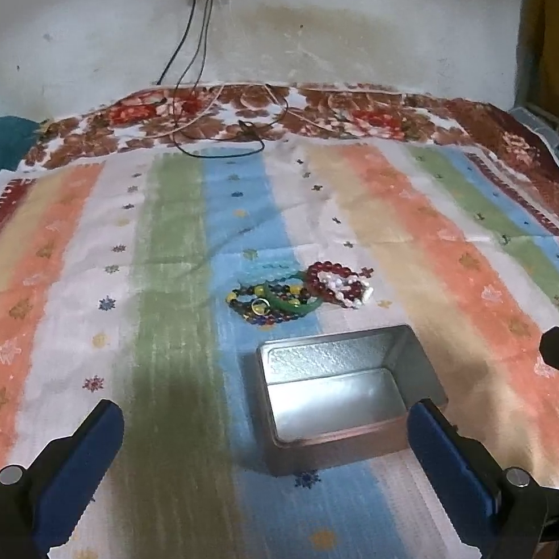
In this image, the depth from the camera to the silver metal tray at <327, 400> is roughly 31.3cm.
